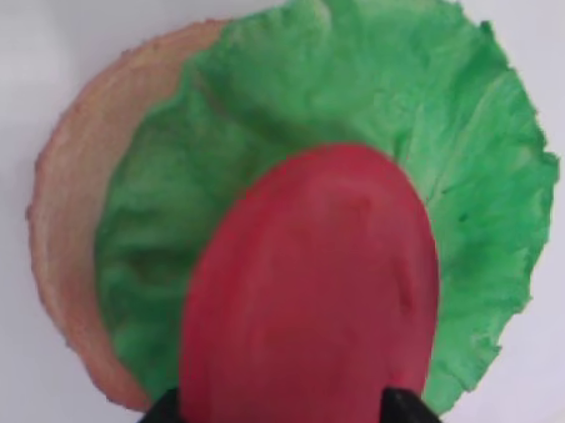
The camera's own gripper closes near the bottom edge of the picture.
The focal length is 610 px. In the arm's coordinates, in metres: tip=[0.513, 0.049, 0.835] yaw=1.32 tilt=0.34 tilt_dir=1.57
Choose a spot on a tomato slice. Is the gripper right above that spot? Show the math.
Tomato slice: pixel (311, 336)
Spot straight below the gripper: (292, 412)
Error right in the image ≈ 0.002 m
Error up in the image ≈ 0.018 m
Image right, in the arm's axes = (cos(yaw), sin(yaw)) = (cos(1.32), sin(1.32)) = (0.248, 0.969)
Image up, in the arm's axes = (-sin(yaw), cos(yaw)) = (-0.969, 0.248)
Move = error right · image right + error up · image up = 0.002 · (0.248, 0.969) + 0.018 · (-0.969, 0.248) = (-0.017, 0.006) m
Target = tip + move = (0.513, 0.049) + (-0.017, 0.006) = (0.496, 0.055) m
Length of the move = √((-0.017)² + 0.006²) = 0.018 m
Lined up (within 0.02 m)? 0.018 < 0.02, so yes
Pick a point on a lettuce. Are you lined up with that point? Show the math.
Lettuce: pixel (455, 164)
Spot straight below the gripper: (292, 412)
Error right in the image ≈ 0.047 m
Error up in the image ≈ 0.045 m
Image right, in the arm's axes = (cos(yaw), sin(yaw)) = (cos(1.32), sin(1.32)) = (0.248, 0.969)
Image up, in the arm's axes = (-sin(yaw), cos(yaw)) = (-0.969, 0.248)
Move = error right · image right + error up · image up = 0.047 · (0.248, 0.969) + 0.045 · (-0.969, 0.248) = (-0.032, 0.057) m
Target = tip + move = (0.513, 0.049) + (-0.032, 0.057) = (0.481, 0.106) m
Length of the move = √((-0.032)² + 0.057²) = 0.065 m
Lined up (within 0.02 m)? 0.065 ≥ 0.02, so no
